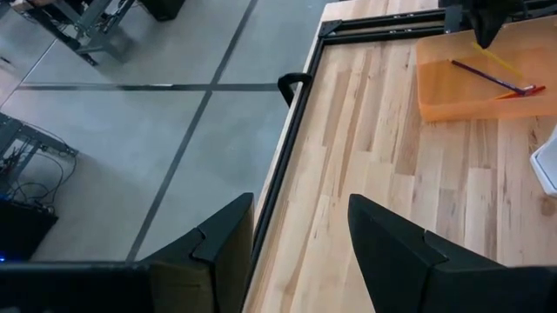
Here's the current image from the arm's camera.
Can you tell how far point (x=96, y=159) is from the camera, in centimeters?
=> The camera sees point (x=96, y=159) at a depth of 253.5 centimeters.
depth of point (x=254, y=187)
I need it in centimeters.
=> The z-distance from the camera to point (x=254, y=187) is 174.0 centimeters.
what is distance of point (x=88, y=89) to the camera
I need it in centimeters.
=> From the viewpoint of this photo, point (x=88, y=89) is 324.4 centimeters away.
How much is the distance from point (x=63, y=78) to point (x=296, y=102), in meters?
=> Point (x=63, y=78) and point (x=296, y=102) sit about 4.192 meters from each other.
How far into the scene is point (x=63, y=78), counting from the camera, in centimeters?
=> Point (x=63, y=78) lies at roughly 364.7 centimeters from the camera.
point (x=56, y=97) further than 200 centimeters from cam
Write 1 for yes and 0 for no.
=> 1
